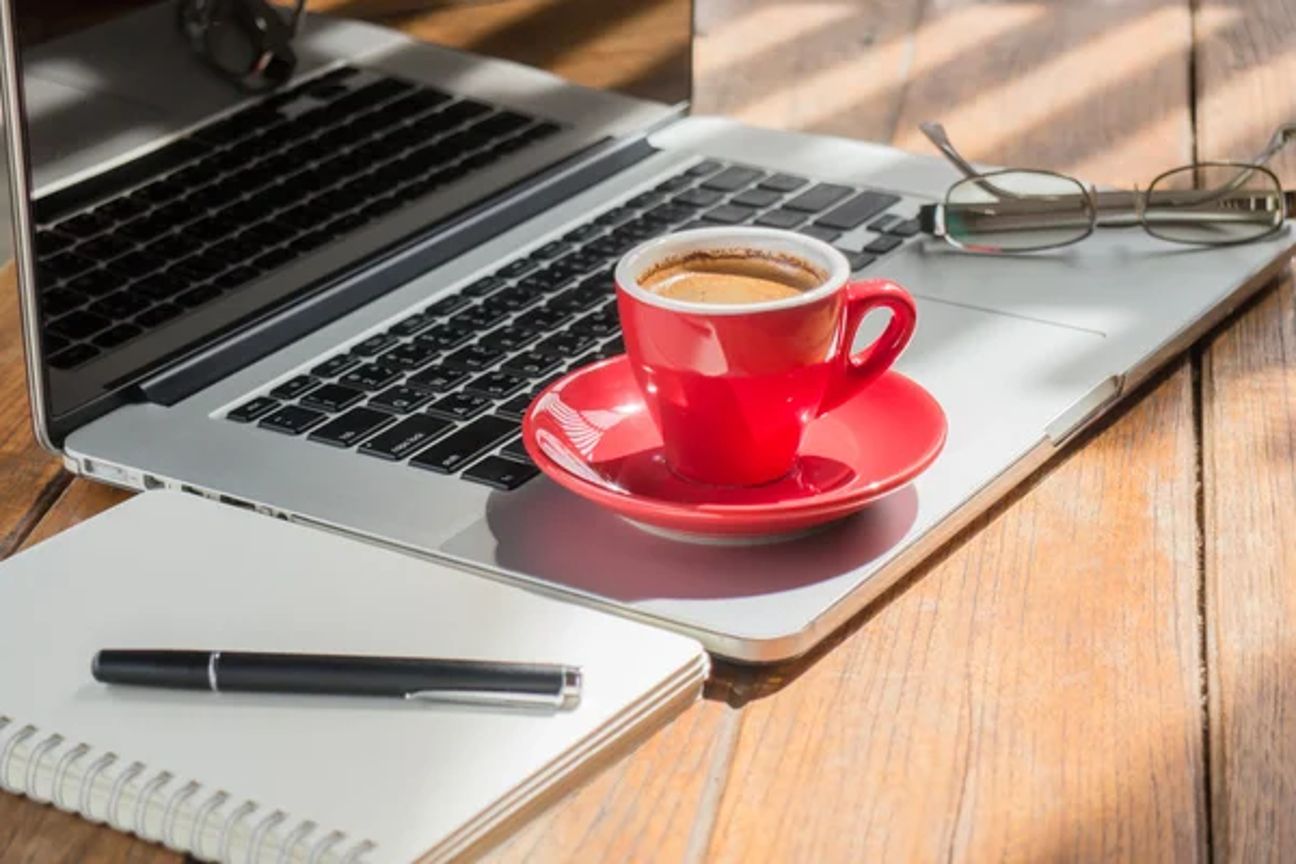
lens-to-red coffee cup distance: 30.5 inches
farther object (the black pen | the laptop keyboard at (x=536, y=329)): the laptop keyboard
the pen clip distance to camera: 27.8 inches
the red saucer camera range: 31.6 inches
the eyeglass lens at (x=1018, y=212) vs the surface at (x=1126, y=625) farther: the eyeglass lens at (x=1018, y=212)
